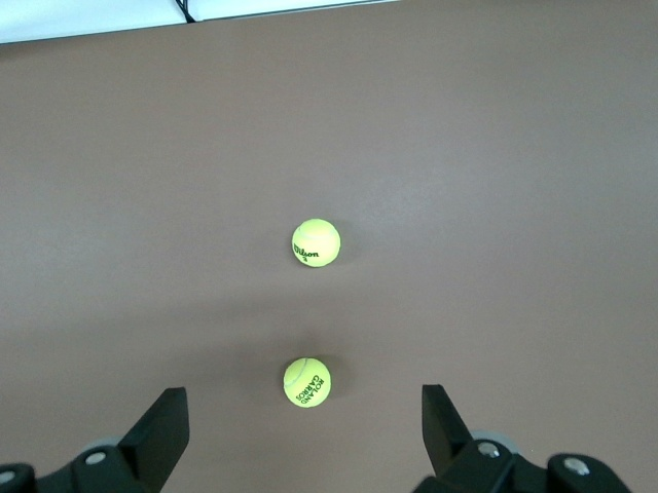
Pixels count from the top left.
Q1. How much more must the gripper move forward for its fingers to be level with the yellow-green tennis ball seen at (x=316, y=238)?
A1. 0.381 m more.

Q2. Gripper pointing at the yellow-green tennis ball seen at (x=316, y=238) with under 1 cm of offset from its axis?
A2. Nope.

